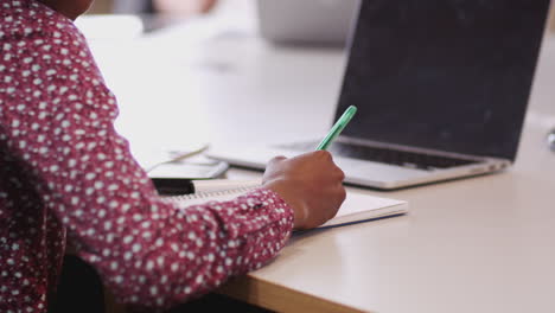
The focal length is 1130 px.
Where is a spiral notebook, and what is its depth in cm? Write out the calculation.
Pixel: (344, 215)
Edge pixels: (173, 196), (406, 212)
Apparent size = √((406 - 173)² + (212 - 196)²) = 234 px
True size ≈ 21.0 cm
Depth = focal length · true size / apparent size = 1130 · 21.0 / 234 = 101.4 cm
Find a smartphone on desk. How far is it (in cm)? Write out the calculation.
Pixel: (185, 174)
Edge pixels: (152, 181), (228, 165)
Apparent size = √((228 - 152)² + (181 - 165)²) = 78 px
True size ≈ 7.4 cm
Depth = focal length · true size / apparent size = 1130 · 7.4 / 78 = 107.2 cm
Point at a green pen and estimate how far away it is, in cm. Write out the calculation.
Pixel: (337, 128)
Edge pixels: (318, 149), (355, 107)
Apparent size = √((355 - 318)² + (149 - 107)²) = 56 px
True size ≈ 5.1 cm
Depth = focal length · true size / apparent size = 1130 · 5.1 / 56 = 102.9 cm
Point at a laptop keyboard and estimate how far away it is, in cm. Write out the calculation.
Pixel: (386, 154)
Edge pixels: (286, 145), (476, 161)
Apparent size = √((476 - 286)² + (161 - 145)²) = 191 px
True size ≈ 20.7 cm
Depth = focal length · true size / apparent size = 1130 · 20.7 / 191 = 122.5 cm
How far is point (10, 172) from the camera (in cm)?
93.1
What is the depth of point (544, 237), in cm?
96.8
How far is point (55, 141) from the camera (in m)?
0.853
